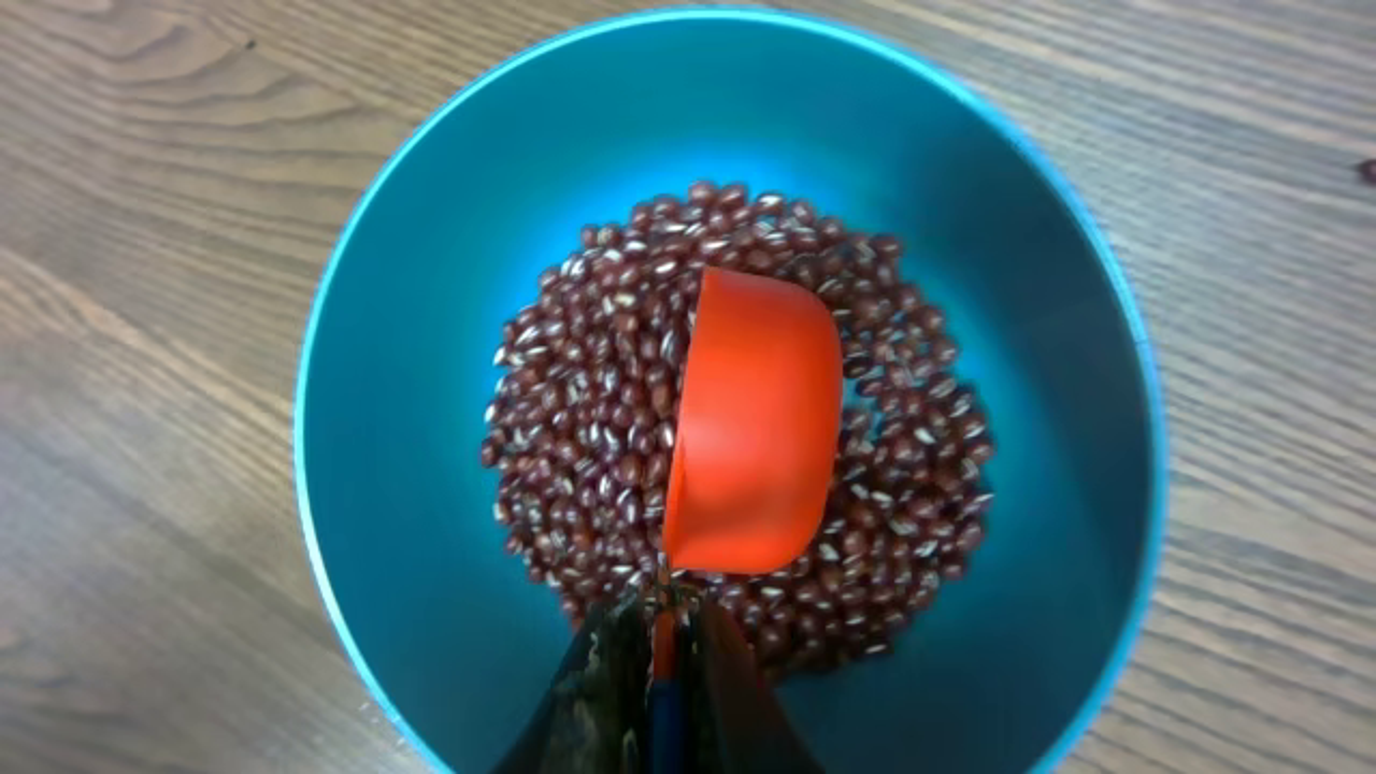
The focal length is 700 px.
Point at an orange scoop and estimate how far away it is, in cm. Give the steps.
Position in the image: (762, 373)
Opposite edges: (738, 570), (777, 280)
Apparent span = sqrt((777 - 738)^2 + (570 - 280)^2) = 293 px
Real span ≈ 5.6 cm
Distance = focal length * real span / apparent span = 700 * 5.6 / 293 = 13.4 cm
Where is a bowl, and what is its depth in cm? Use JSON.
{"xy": [667, 97], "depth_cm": 15.2}
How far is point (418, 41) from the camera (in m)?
0.26
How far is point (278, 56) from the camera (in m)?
0.27
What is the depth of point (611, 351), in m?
0.19
